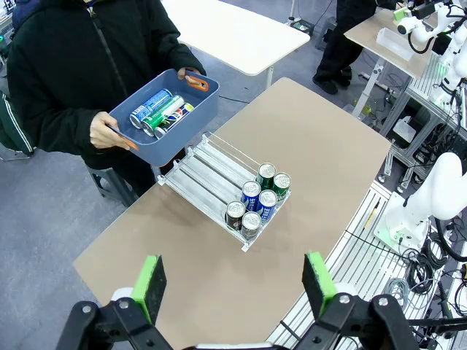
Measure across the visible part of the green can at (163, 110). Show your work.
Actual span ≈ 13.6 cm
Edges: (144, 131), (178, 95)
Apparent span = √((178 - 144)² + (131 - 95)²) = 50 px
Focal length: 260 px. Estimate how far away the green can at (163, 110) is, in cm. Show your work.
Depth = focal length × actual span / apparent span = 260 × 13.6 / 50 = 70.7 cm
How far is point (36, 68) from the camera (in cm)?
51.0
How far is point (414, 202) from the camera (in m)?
0.791
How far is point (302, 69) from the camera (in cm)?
259.7
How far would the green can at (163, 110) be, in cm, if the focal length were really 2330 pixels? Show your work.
Depth = focal length × actual span / apparent span = 2330 × 13.6 / 50 = 633.8 cm
